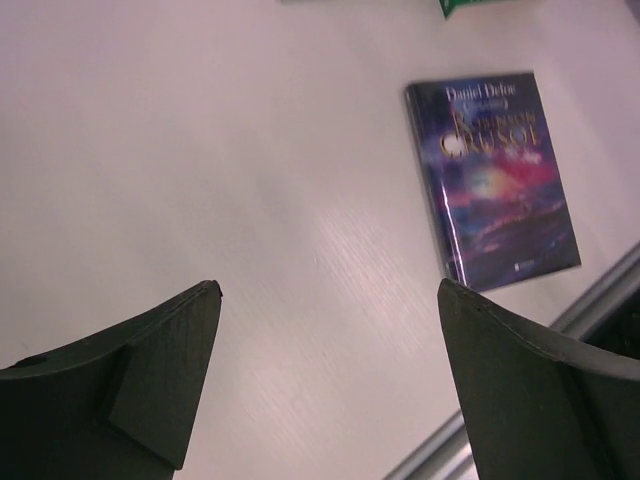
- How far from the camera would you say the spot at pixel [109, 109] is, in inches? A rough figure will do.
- 13 inches
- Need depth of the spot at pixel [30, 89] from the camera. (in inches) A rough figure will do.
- 13 inches
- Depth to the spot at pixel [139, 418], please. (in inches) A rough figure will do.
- 3 inches
